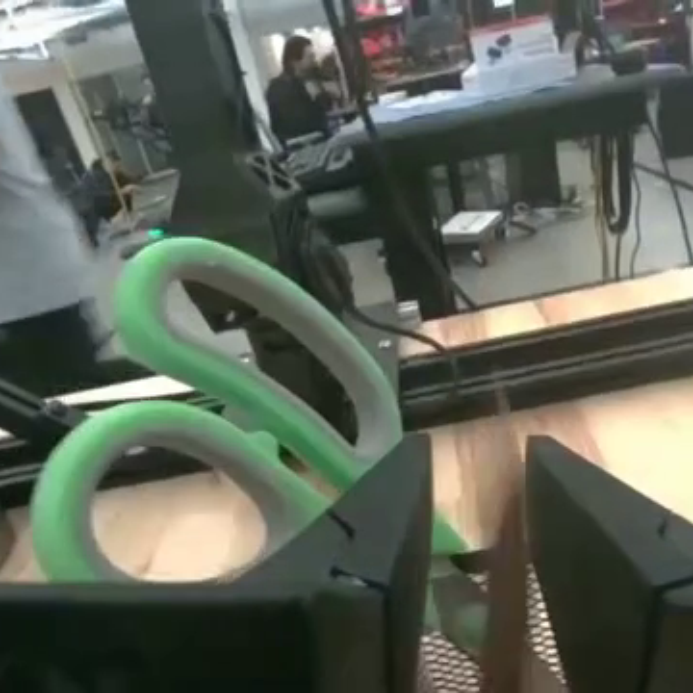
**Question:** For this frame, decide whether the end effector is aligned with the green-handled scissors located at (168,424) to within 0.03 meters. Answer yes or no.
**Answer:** No.

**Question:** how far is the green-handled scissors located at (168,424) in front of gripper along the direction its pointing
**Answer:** Around 0.7 centimeters forward.

